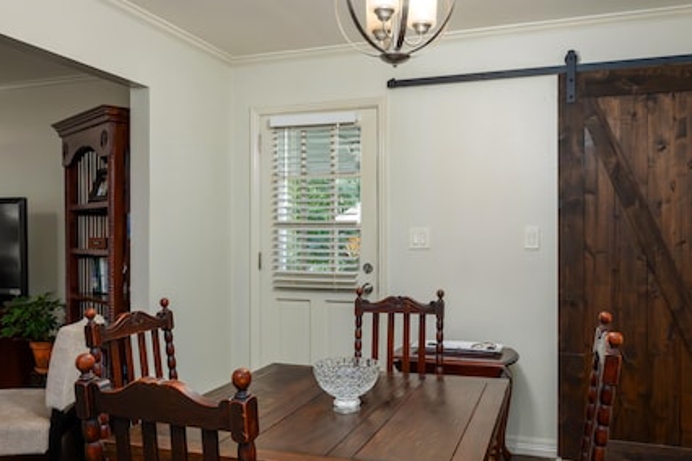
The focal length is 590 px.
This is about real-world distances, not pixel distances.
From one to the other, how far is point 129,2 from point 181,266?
146 centimetres

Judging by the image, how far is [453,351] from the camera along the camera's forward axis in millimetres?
3111

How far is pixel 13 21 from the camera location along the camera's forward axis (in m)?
2.62

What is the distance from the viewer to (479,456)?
4.72 feet

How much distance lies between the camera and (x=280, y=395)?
6.65 ft

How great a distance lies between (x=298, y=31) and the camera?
11.7ft

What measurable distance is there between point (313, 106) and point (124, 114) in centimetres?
113

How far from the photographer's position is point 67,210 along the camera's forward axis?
3997 mm

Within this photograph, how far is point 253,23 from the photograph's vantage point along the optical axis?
11.3 ft

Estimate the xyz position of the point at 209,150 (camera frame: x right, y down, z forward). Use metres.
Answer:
(-0.87, -0.51, 3.87)

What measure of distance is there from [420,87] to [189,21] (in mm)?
1380

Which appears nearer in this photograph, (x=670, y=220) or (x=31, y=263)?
(x=670, y=220)

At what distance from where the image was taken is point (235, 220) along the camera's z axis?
4.09 meters

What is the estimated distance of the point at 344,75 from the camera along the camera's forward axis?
12.5 feet

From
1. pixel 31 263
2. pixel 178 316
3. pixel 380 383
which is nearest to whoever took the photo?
pixel 380 383

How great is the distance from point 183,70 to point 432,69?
1.50 metres

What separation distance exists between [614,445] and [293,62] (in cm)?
301

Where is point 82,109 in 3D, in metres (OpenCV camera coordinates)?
(-2.04, -0.93, 4.78)

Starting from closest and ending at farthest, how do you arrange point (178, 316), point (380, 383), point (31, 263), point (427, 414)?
point (427, 414) → point (380, 383) → point (178, 316) → point (31, 263)

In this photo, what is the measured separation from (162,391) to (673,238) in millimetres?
2812

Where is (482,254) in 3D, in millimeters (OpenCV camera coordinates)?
(813, 145, 3450)

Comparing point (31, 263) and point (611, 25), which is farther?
point (31, 263)

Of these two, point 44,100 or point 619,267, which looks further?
point 44,100
